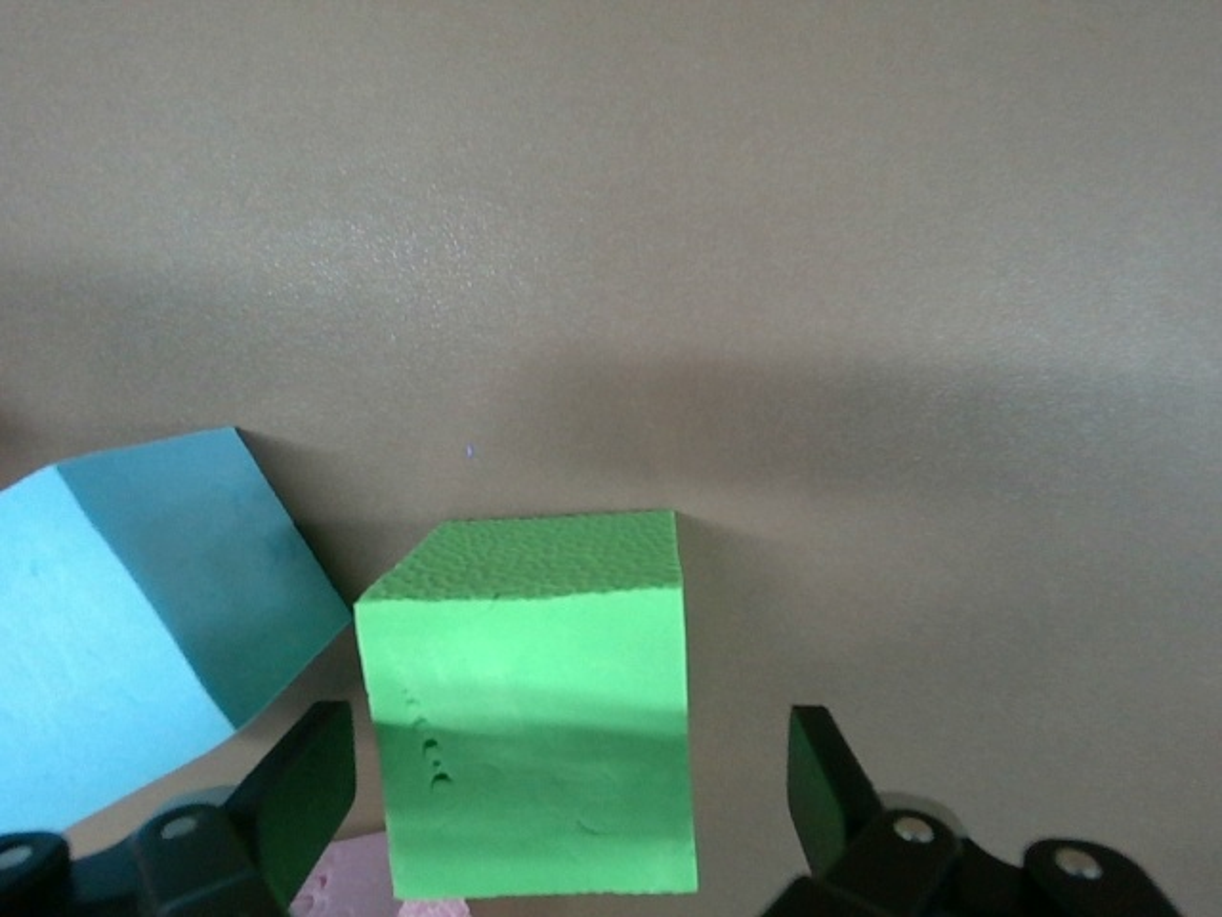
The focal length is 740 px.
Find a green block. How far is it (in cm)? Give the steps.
Location: (524, 658)
Edges: (373, 716), (686, 700)
Size in the image = sqrt((686 - 373)^2 + (716 - 700)^2) = 313 px
True size ≈ 5.9 cm
Distance from the camera = focal length * true size / size in the image = 740 * 5.9 / 313 = 13.9 cm
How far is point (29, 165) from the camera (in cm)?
17.8
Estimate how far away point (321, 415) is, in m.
0.187
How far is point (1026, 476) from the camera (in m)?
0.184
